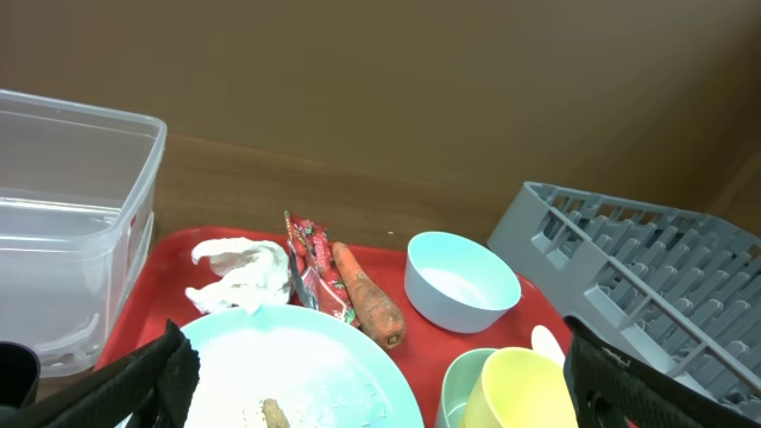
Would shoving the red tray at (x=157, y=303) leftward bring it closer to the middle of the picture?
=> No
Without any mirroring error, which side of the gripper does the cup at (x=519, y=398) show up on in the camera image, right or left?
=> Right
